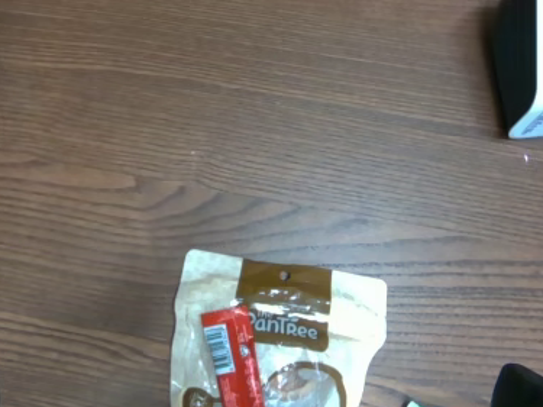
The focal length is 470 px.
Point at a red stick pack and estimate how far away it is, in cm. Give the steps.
Pixel: (228, 325)
Edges: (223, 401), (263, 393)
Span in pixels = sqrt((263 - 223)**2 + (401 - 393)**2) = 41 px
True span ~ 2.7 cm
Depth = focal length * true span / span in pixels = 470 * 2.7 / 41 = 31.0 cm
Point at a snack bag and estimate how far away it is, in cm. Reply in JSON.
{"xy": [317, 307], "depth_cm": 34.2}
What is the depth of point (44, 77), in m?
0.390
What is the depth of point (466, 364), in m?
0.355
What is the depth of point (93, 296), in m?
0.359
